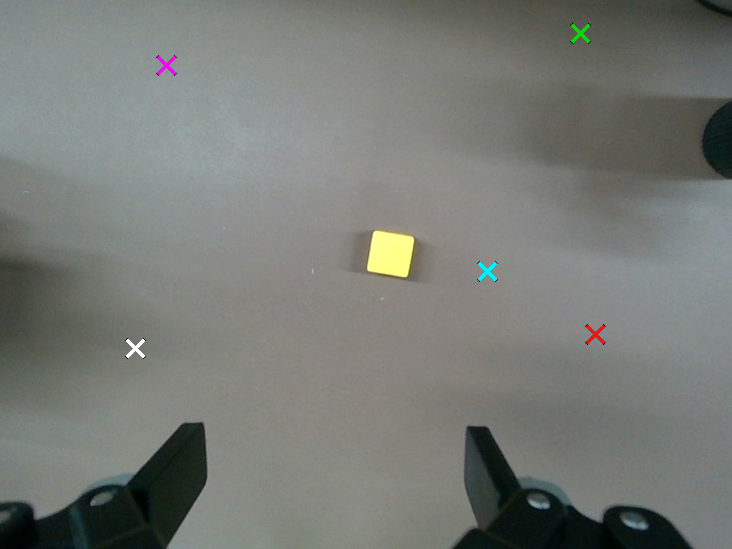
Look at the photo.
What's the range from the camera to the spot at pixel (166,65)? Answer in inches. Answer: ~22.2 inches
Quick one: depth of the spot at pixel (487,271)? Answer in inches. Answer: ~22.6 inches
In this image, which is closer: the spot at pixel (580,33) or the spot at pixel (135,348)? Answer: the spot at pixel (580,33)
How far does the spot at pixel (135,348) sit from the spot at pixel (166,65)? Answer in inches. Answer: ~15.0 inches
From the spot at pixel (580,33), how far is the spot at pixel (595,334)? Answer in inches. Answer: ~14.7 inches
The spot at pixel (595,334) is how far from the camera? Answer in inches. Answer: ~22.7 inches
